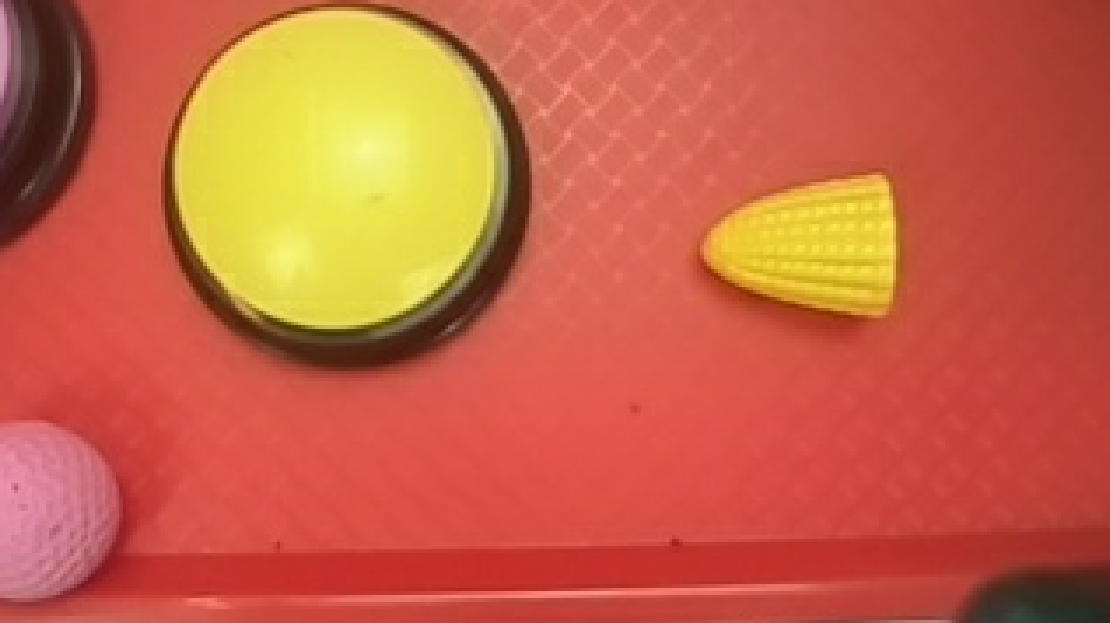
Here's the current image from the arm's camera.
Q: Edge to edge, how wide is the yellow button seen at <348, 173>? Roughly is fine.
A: ~8 cm
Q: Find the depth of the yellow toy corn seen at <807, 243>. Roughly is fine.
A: ~27 cm
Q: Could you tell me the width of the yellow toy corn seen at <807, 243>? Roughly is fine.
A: ~3 cm
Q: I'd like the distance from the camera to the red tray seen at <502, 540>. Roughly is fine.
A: ~29 cm
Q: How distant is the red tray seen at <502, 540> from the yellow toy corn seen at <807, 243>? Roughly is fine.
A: ~10 cm
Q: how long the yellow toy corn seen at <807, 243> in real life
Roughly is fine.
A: ~5 cm
